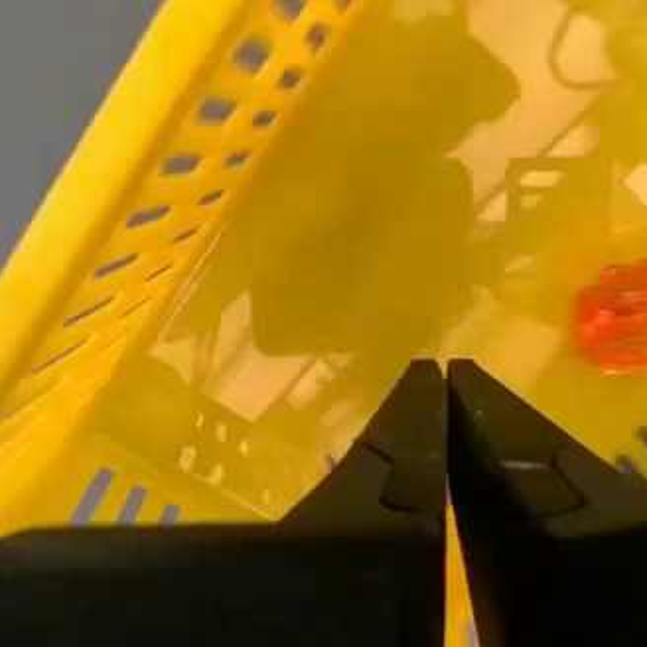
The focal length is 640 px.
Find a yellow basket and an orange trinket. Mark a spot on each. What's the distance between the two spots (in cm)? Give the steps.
Yellow basket: at (338, 194), depth ≈ 11.1 cm
Orange trinket: at (638, 316), depth ≈ 11.9 cm
Offset across the image ≈ 6.0 cm
Depth offset = 11.9 - 11.1 = 0.8 cm
Distance = sqrt(offset across the image^2 + depth offset^2) = sqrt(6.0^2 + 0.8^2) = 6.1 cm
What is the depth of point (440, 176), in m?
0.112
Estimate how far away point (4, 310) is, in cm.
6.3
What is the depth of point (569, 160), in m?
0.113
